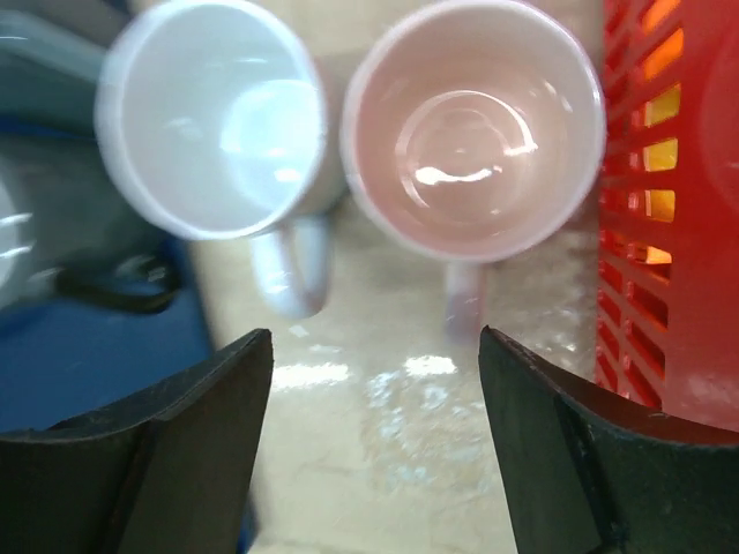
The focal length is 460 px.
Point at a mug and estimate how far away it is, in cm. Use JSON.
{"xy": [473, 137], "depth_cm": 23.6}
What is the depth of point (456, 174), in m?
0.241
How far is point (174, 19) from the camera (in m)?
0.167
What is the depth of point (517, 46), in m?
0.154
